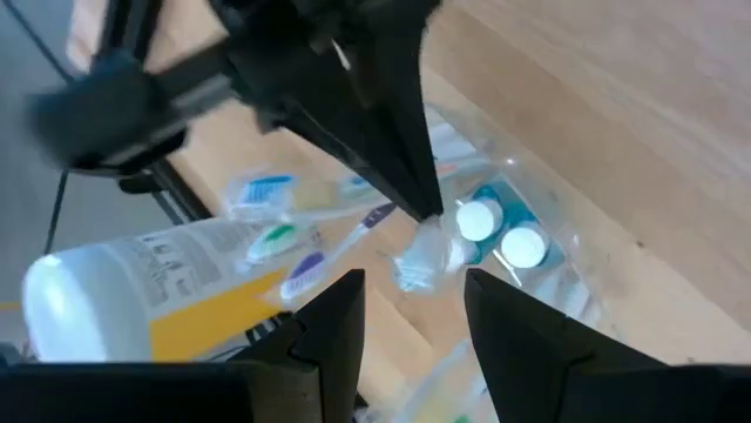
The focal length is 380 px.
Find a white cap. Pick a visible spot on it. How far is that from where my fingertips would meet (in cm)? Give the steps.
Where the fingertips would meet: at (413, 281), depth ≈ 11.0 cm
White cap: at (481, 213), depth ≈ 20.9 cm
Ahead = object depth - fingertip depth = 20.9 - 11.0 = 9.9 cm
Right of the fingertips ≈ 4.7 cm
Down from the fingertips ≈ -2.0 cm
Distance = √(ahead² + right² + down²) = √(9.9² + 4.7² + (-2.0)²) = 11.1 cm
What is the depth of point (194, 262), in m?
0.28
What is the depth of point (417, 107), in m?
0.14
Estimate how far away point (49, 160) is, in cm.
9.7
